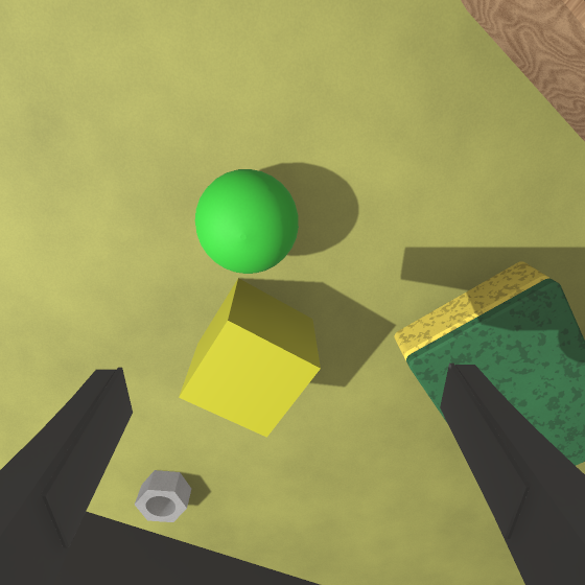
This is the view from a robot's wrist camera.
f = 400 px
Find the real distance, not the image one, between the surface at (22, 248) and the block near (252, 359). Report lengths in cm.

11.6 cm

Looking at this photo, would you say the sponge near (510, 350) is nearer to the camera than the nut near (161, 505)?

yes

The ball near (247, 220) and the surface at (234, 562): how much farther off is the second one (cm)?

23.7 cm

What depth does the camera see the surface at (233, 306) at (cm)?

16.1 cm

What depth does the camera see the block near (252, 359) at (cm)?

15.7 cm

